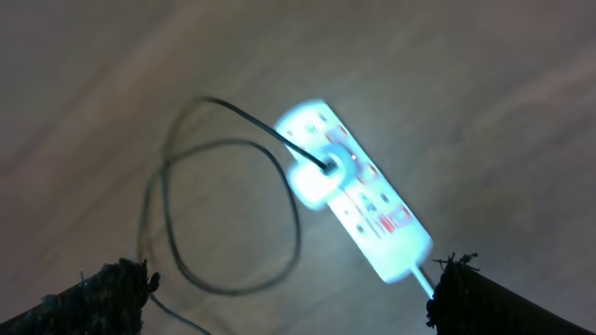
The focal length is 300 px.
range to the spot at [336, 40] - 36 cm
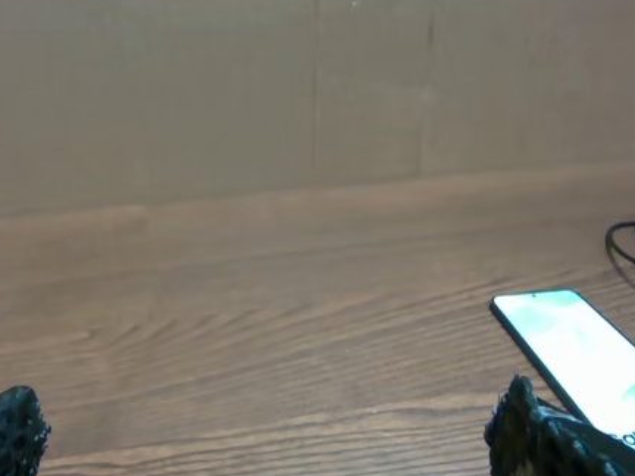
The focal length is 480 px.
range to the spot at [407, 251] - 49 cm
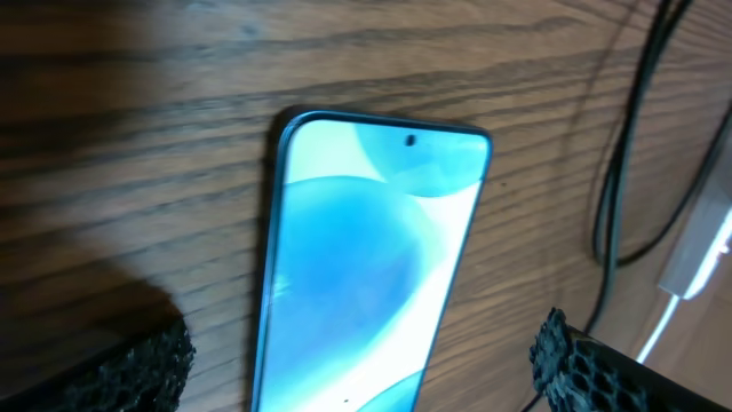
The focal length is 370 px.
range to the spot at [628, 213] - 25 cm
